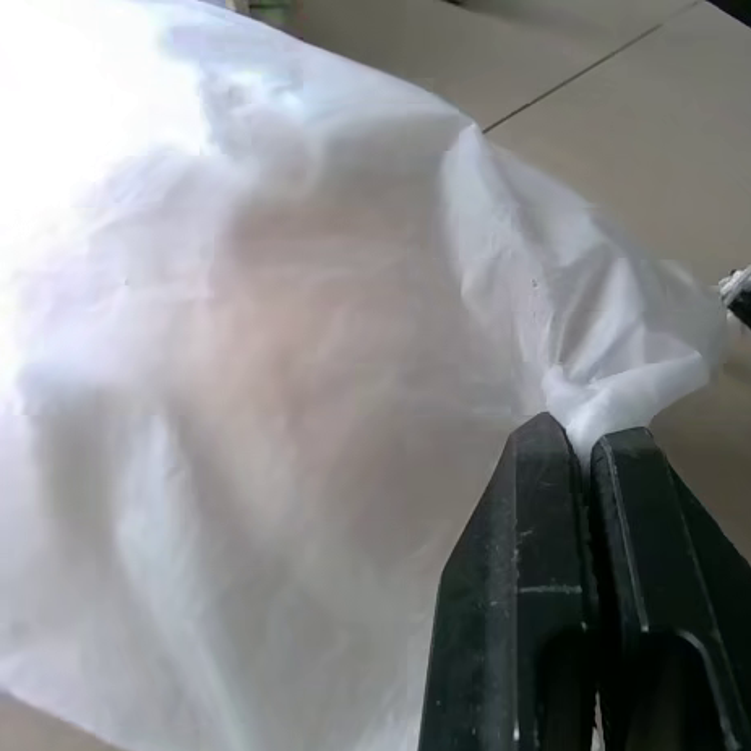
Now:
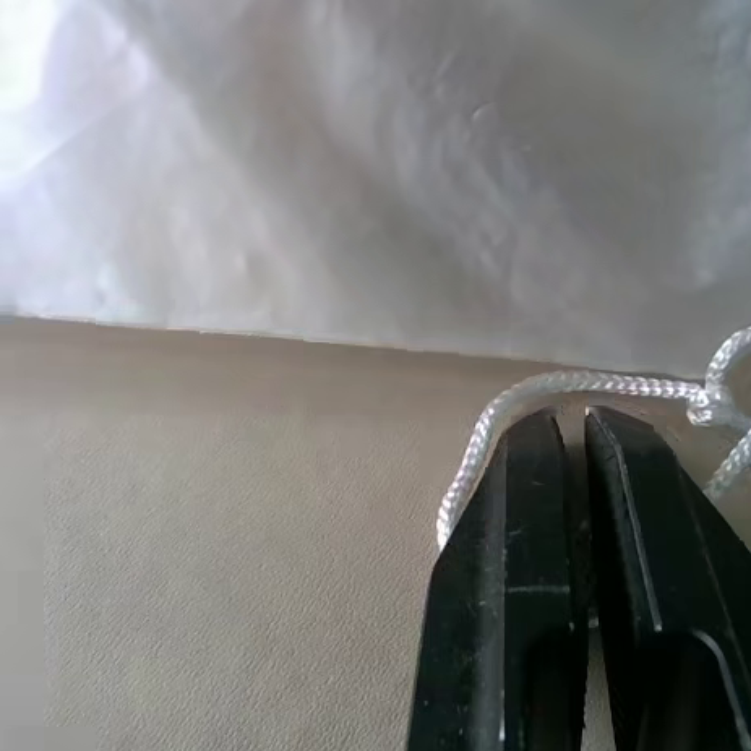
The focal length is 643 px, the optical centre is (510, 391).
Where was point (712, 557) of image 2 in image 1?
on the gripper
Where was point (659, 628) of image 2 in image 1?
on the gripper
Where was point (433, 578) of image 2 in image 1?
on the gripper
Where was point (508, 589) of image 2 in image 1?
on the gripper
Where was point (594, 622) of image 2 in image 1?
on the gripper
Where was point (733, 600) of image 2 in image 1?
on the gripper
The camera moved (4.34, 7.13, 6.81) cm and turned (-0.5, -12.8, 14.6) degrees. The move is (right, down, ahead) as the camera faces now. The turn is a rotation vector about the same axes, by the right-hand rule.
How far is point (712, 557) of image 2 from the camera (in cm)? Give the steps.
In image 1: it moves with the camera, so can't triangulate
Depth by eye ~ 6.5 cm
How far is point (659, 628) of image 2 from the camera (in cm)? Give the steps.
In image 1: it moves with the camera, so can't triangulate
Depth by eye ~ 5.8 cm
